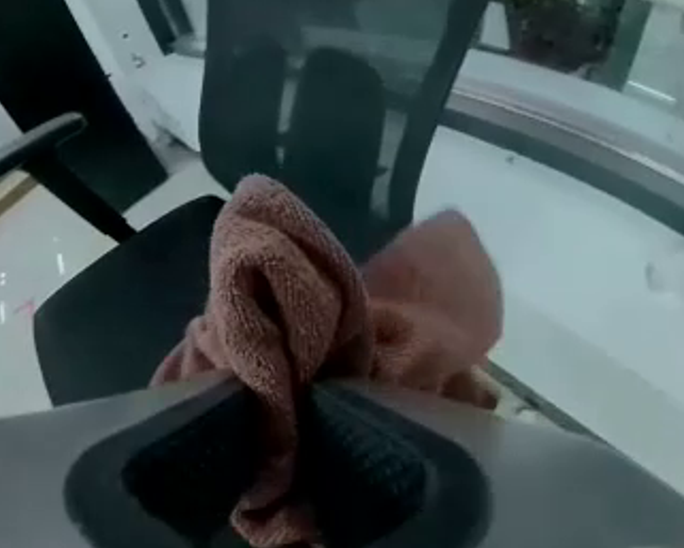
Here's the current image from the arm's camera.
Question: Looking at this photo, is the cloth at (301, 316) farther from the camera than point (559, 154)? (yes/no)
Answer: No

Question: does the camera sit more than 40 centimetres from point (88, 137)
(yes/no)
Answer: Yes

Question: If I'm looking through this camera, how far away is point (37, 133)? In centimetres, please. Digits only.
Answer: 33.4

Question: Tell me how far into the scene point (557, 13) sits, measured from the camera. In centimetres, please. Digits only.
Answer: 57.0

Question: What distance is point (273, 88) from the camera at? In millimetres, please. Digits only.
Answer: 416

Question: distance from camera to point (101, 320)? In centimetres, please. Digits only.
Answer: 43.2

